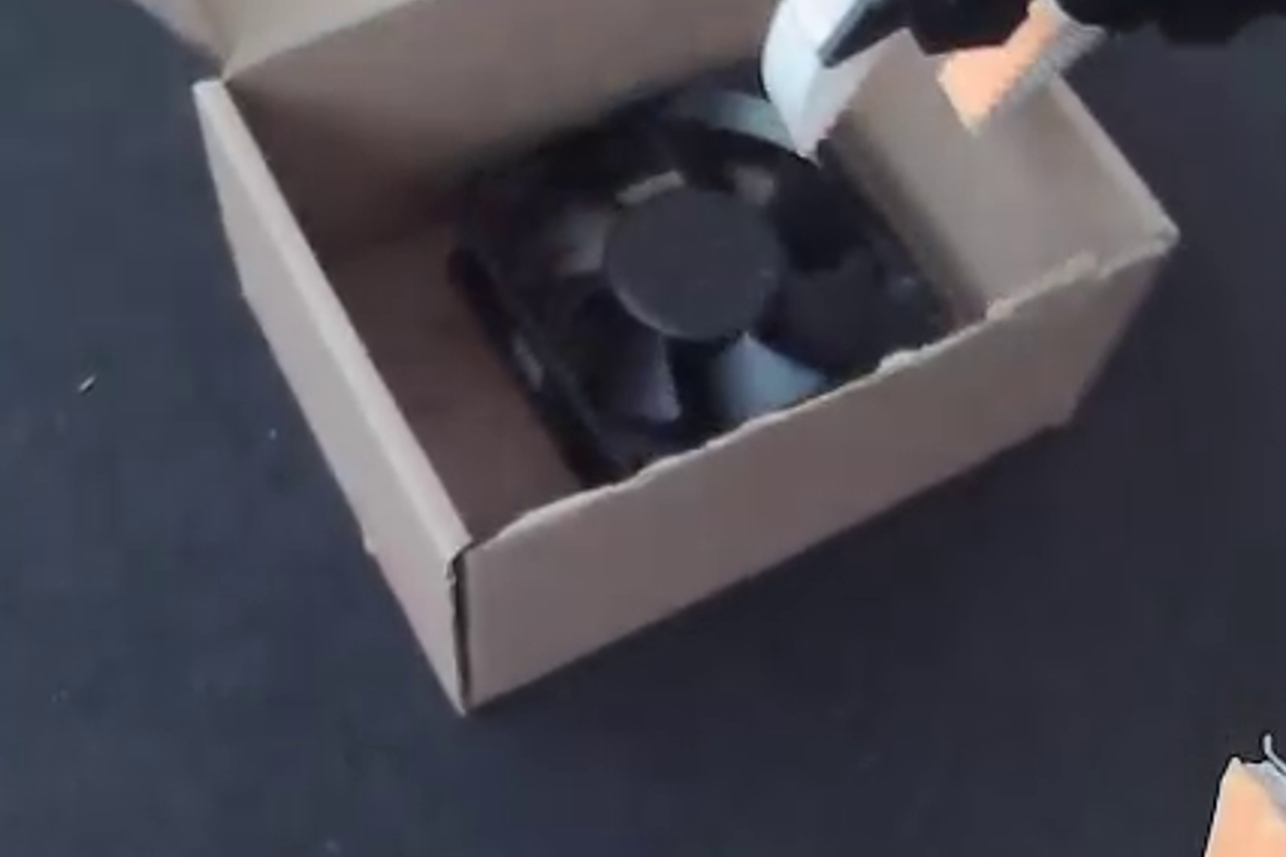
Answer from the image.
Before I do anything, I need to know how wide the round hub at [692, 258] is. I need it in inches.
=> 1.6 inches.
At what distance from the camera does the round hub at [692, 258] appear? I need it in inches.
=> 15.1 inches.
